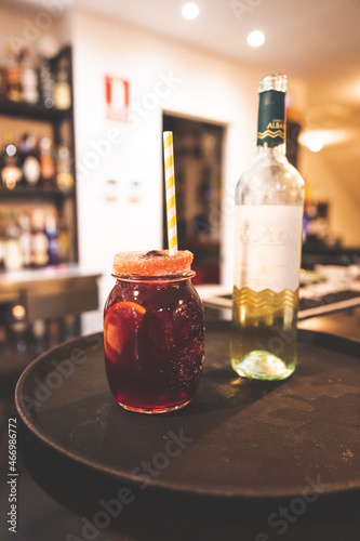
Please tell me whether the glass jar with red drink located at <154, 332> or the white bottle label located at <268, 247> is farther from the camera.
The farther one is the white bottle label.

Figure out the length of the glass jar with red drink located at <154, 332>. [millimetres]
I'd say 137 mm.

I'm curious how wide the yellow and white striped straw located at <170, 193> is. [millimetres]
Somewhere near 8 mm.

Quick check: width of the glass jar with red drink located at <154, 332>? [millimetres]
About 85 mm across.

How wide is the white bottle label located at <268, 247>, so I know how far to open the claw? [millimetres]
I'd put it at 82 mm.

